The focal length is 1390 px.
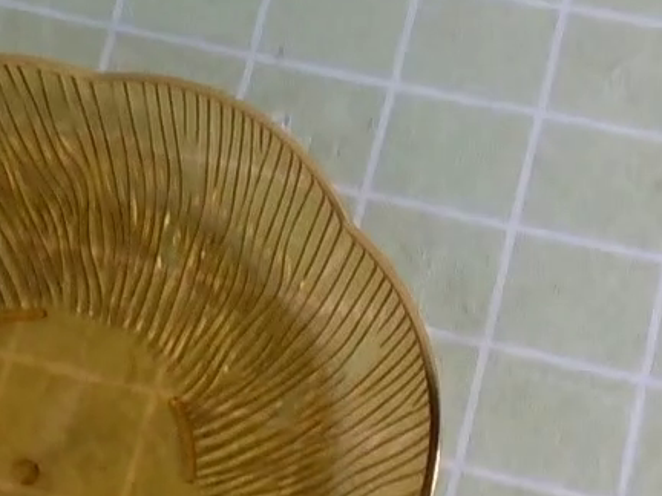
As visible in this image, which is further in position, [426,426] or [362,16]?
[362,16]

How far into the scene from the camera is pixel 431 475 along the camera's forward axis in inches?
15.05

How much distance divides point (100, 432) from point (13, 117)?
0.103 metres

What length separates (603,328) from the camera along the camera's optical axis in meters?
0.436

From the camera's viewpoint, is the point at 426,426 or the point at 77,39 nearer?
the point at 426,426

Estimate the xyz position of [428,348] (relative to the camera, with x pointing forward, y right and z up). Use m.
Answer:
(0.395, 0.028, -0.029)

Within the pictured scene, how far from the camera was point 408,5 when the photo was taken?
0.473 meters

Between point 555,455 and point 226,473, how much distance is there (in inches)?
3.94

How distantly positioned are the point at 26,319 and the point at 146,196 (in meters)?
0.055

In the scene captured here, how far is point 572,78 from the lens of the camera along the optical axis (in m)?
0.463

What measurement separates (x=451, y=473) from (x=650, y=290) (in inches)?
3.35

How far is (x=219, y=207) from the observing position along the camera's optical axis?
0.431 metres

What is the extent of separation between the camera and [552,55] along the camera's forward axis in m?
0.466

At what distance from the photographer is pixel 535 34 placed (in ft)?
1.537

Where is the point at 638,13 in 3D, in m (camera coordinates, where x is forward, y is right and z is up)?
(0.470, 0.100, 0.077)

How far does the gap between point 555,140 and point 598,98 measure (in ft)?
0.066

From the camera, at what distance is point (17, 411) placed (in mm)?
431

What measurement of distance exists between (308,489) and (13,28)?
0.622ft

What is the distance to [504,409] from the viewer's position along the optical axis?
1.407 ft

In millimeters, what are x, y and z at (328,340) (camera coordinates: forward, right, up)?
(421, -1, -28)
